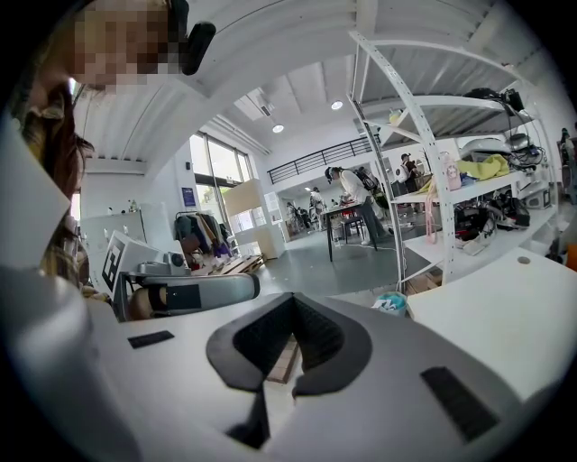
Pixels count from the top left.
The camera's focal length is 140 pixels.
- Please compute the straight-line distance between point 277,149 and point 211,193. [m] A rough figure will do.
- 4.3 metres.
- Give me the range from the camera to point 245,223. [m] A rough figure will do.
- 3.2 metres.
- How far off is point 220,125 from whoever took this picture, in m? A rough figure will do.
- 3.9 metres.
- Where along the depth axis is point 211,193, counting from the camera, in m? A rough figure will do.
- 3.8 metres.
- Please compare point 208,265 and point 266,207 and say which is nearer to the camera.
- Point 208,265.
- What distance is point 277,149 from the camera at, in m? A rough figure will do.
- 6.5 metres.
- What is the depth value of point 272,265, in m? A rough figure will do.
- 2.6 metres.
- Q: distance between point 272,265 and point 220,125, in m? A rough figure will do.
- 5.0 metres.
